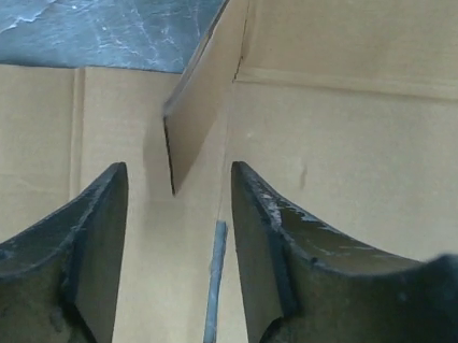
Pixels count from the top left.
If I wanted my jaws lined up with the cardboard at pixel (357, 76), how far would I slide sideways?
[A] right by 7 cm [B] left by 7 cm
A

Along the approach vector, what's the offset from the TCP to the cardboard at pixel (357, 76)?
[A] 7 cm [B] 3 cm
B

